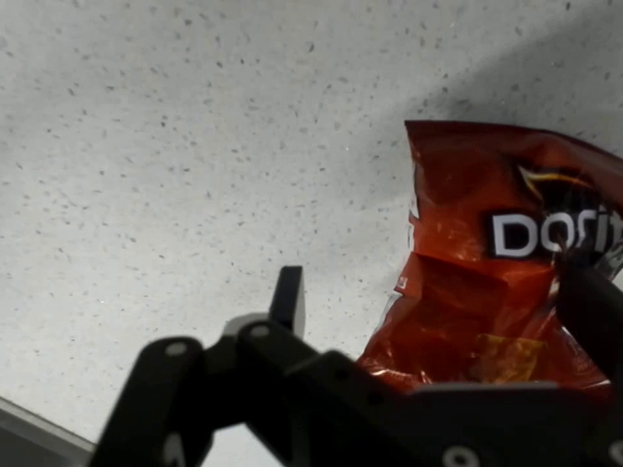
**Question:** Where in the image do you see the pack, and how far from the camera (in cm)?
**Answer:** <461, 227>, 18.8 cm

